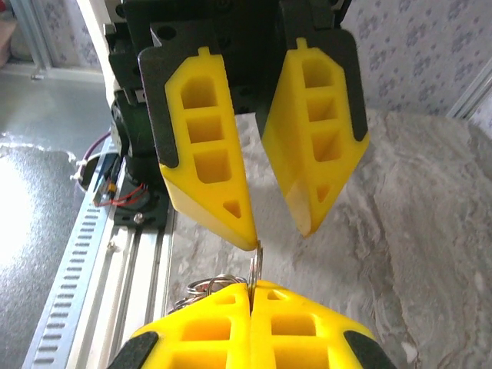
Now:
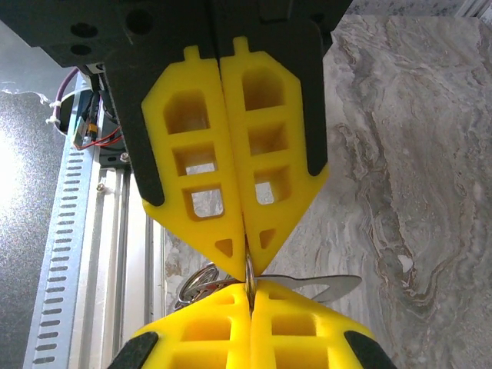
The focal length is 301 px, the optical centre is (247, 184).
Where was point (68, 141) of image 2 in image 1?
[87, 198]
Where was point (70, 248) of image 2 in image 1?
[71, 304]
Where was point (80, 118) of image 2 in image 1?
[102, 177]
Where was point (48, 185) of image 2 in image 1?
[61, 238]
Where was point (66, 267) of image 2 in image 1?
[63, 325]
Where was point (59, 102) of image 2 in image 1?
[85, 161]
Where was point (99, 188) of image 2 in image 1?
[109, 246]
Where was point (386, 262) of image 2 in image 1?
[389, 349]
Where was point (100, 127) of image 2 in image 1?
[119, 188]
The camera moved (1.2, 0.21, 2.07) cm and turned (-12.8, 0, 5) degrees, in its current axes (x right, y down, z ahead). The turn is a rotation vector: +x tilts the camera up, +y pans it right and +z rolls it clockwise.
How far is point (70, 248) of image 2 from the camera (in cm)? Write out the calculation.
Match in image 1: (71, 304)
Lens distortion: small
Without the rotation = (71, 304) rotated by (12.8, 0, -5) degrees = (90, 245)
Shift in x = 90 - 70 = 20 px
Pixels from centre = 90 - 247 = -157 px
Depth = (focal length * move right - pixels from centre * move ahead) / shift = (301 * 1.2 - (-157) * 2.07) / 20 = (361.2 - (-324.99)) / 20 = 686.19 / 20 = 34.3 cm
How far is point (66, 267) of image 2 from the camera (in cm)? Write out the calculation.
Match in image 1: (63, 325)
Lens distortion: small
Without the rotation = (63, 325) rotated by (12.8, 0, -5) degrees = (87, 264)
Shift in x = 87 - 66 = 21 px
Pixels from centre = 87 - 247 = -160 px
Depth = (focal length * move right - pixels from centre * move ahead) / shift = (301 * 1.2 - (-160) * 2.07) / 21 = (361.2 - (-331.2)) / 21 = 692.4 / 21 = 33.0 cm
